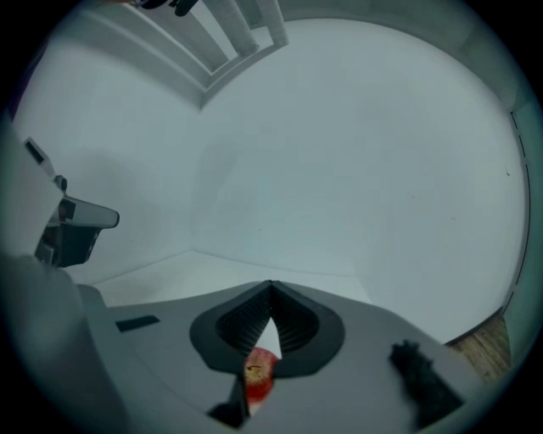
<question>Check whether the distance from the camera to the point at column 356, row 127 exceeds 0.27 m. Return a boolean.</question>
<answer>True</answer>
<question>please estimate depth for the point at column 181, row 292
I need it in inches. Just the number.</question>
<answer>11</answer>
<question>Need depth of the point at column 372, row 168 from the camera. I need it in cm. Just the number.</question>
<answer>37</answer>
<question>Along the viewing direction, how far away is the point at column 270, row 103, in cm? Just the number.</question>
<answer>46</answer>
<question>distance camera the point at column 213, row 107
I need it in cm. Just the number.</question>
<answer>55</answer>
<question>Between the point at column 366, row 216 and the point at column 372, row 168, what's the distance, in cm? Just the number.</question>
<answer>18</answer>
